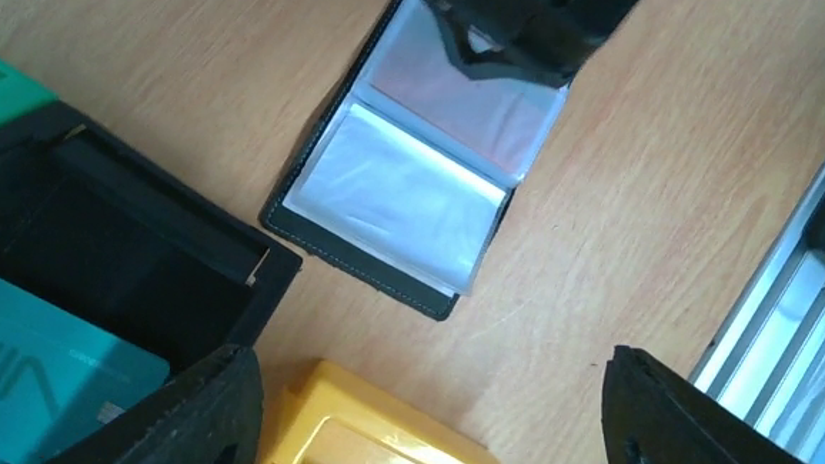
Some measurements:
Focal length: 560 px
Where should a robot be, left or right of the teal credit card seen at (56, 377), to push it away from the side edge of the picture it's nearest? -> left
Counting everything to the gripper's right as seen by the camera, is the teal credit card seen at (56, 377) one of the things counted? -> no
